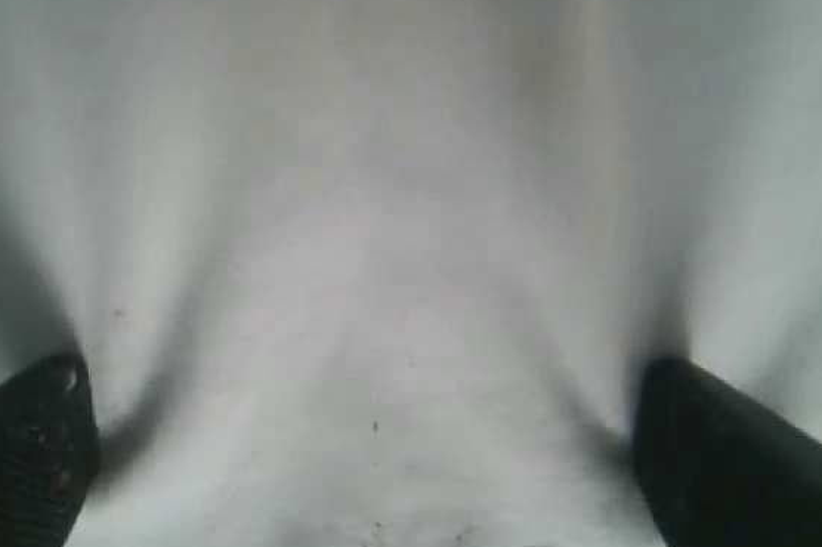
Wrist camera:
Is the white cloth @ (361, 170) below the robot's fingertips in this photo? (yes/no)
No
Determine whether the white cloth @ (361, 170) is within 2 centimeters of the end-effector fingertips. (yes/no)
No
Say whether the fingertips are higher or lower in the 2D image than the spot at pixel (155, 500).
Higher
